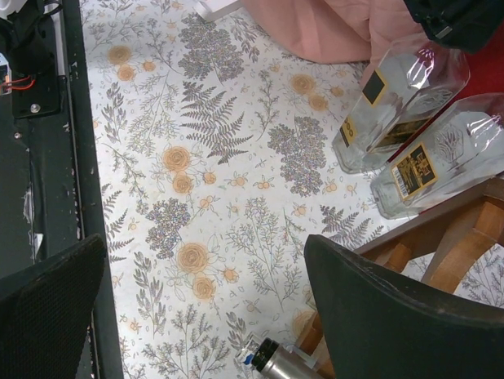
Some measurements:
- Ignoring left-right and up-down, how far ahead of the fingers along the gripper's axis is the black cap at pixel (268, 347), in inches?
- Around 0.5 inches
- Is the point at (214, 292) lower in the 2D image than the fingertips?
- Yes
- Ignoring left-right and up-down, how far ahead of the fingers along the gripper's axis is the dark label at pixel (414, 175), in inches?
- Around 7.7 inches
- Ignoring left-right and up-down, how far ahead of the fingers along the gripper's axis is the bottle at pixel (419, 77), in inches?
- Around 9.0 inches
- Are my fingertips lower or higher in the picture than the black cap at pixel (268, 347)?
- Higher
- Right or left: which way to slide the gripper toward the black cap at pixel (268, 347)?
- Right
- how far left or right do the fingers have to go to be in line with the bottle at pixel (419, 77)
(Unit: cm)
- Right 20.6 centimeters
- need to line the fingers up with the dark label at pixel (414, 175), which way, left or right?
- Right
